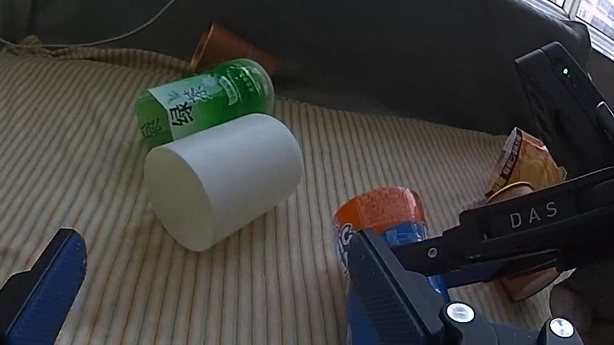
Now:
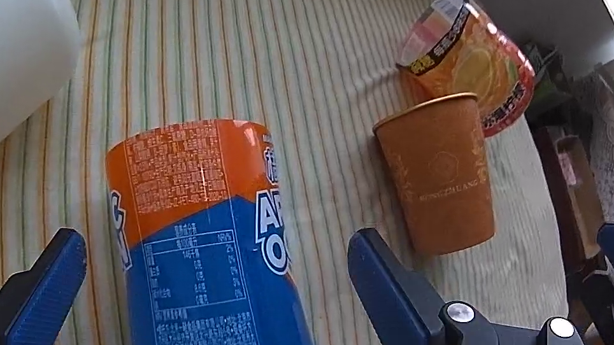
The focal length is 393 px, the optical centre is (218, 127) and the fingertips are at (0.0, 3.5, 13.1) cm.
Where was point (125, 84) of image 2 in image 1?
[317, 206]
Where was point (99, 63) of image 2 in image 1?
[301, 194]
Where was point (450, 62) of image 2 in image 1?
[515, 176]
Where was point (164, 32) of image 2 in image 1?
[336, 182]
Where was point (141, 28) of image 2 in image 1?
[322, 180]
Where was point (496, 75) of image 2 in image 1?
[550, 175]
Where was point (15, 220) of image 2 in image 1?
[260, 264]
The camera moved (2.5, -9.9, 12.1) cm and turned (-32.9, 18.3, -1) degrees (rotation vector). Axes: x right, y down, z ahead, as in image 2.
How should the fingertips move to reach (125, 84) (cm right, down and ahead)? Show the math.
Same point in image 1: (317, 206)
Lens distortion: small
With the camera's turn undone = (317, 206) rotated by (32.9, -18.3, 1) degrees = (188, -29)
Disparity in y = -29 - 84 = -113 px
Pixels from centre = -29 - 127 = -156 px
Depth = (focal length · move down - pixels from centre · move ahead) / disparity = (393 · (-9.9) - (-156) · 12.1) / (-113) = (-3890.7 - (-1887.6)) / (-113) = -2003.1 / (-113) = 17.7 cm
Right of the camera = (x - centre x) · depth / focal length = (125 - 218) · 17.7 / 393 = -4.2 cm
Down from the camera = (y - centre y) · depth / focal length = (84 - 127) · 17.7 / 393 = -1.9 cm
Offset = (right, down, depth) - fingertips = (-4.2, -1.9, 17.7) - (0.0, 3.5, 13.1) = (-4.2, -5.4, 4.6) cm
Between the fingers? no
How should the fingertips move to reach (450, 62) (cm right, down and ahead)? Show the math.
Same point in image 1: (515, 176)
Lens distortion: too large to triangulate
Estimated depth ≈ 23.6 cm
Right of the camera ≈ 16.1 cm
Down from the camera ≈ -4.6 cm
Offset = (right, down, depth) - fingertips = (16.1, -4.6, 23.6) - (0.0, 3.5, 13.1) = (16.1, -8.1, 10.5) cm
Between the fingers? no
